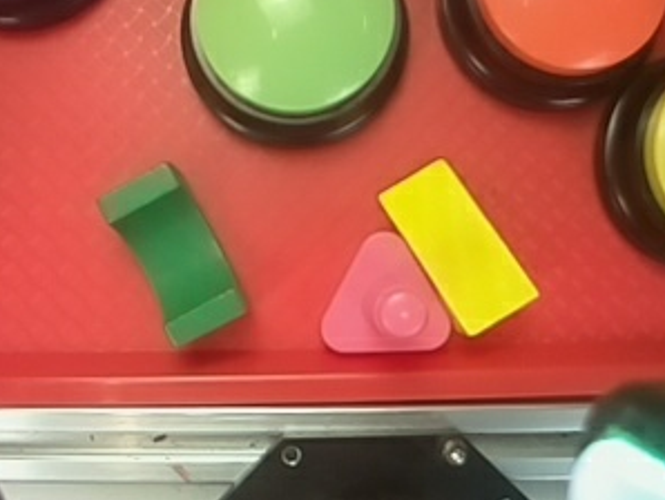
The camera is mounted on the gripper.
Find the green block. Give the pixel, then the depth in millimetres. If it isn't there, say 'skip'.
(175, 255), 260 millimeters
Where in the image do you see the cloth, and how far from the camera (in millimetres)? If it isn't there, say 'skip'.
skip
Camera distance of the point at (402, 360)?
around 274 millimeters
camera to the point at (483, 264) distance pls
around 268 millimeters
